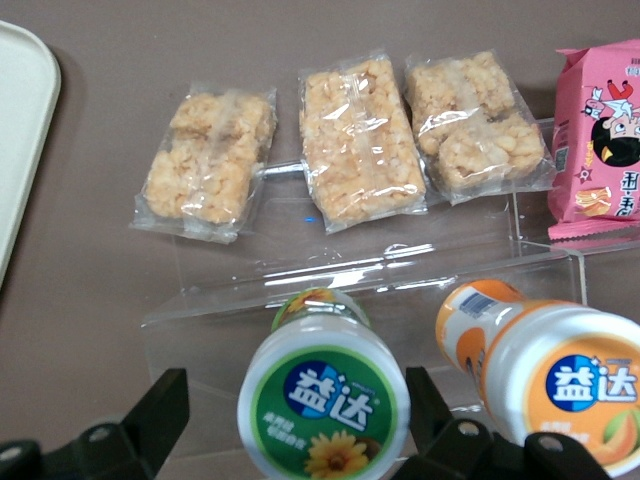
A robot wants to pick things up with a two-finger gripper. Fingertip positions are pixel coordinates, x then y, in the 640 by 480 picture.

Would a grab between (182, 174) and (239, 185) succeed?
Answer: No

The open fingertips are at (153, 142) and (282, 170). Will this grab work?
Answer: Yes

